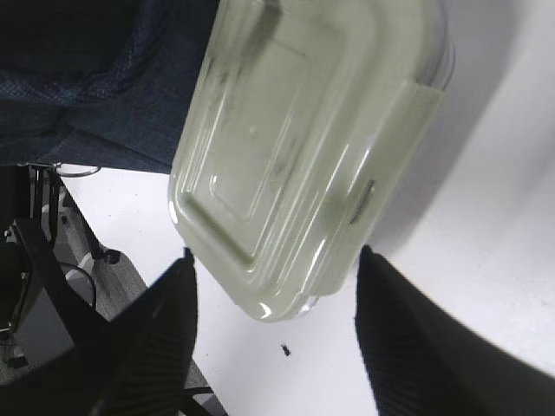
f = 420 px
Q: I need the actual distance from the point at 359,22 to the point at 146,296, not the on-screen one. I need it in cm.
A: 10.4
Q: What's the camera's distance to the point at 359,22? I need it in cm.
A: 13.6
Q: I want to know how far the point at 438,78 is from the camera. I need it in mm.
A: 134
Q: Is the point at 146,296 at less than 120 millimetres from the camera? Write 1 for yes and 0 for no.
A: 1
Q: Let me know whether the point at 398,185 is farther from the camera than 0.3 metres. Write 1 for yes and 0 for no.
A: 0
